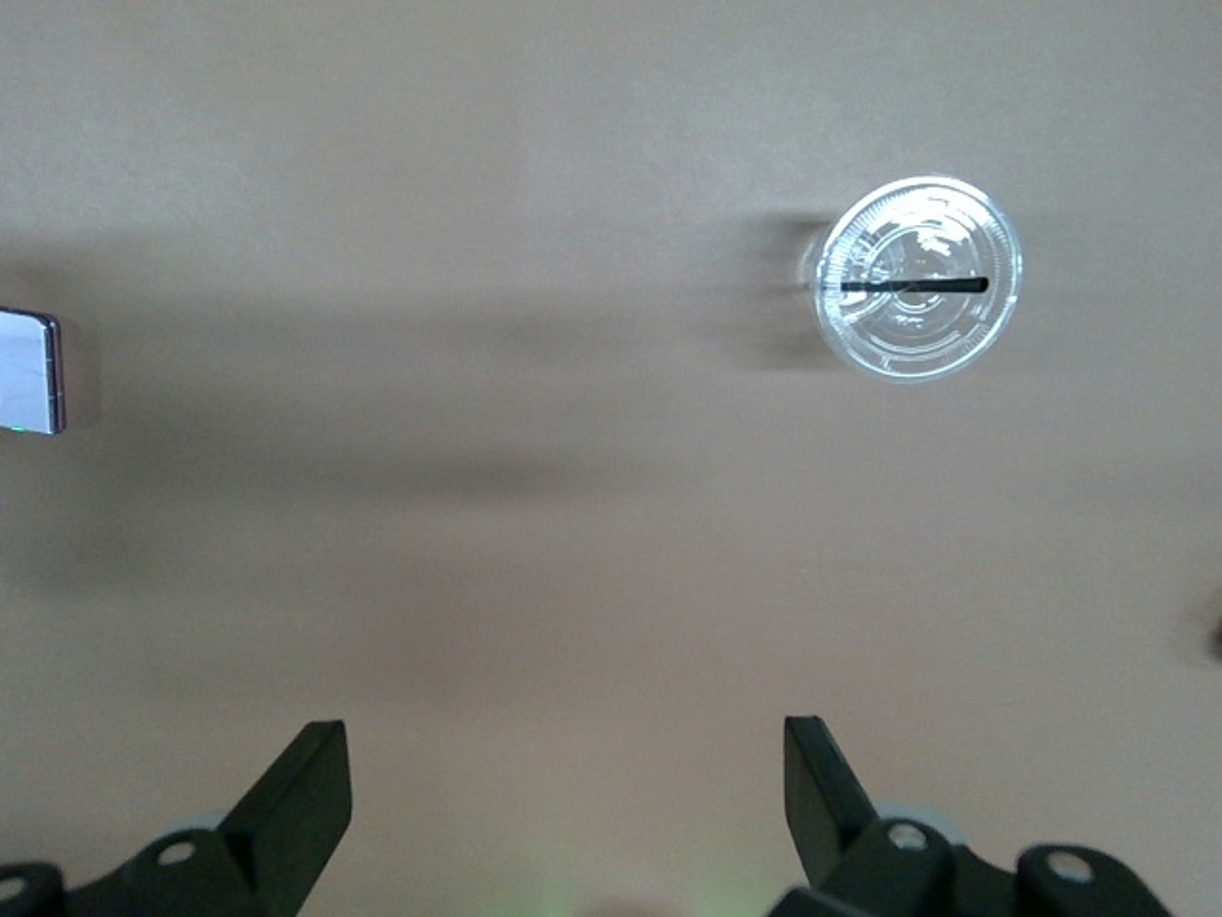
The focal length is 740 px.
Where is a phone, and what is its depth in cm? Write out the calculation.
Location: (29, 375)
Endpoints: (32, 312), (32, 432)
Apparent size = 432 - 312 = 120 px
Actual size ≈ 8.8 cm
Depth = focal length × actual size / apparent size = 740 × 8.8 / 120 = 54.3 cm
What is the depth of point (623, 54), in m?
0.454
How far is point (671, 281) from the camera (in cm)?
49.3
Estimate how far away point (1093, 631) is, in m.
0.551
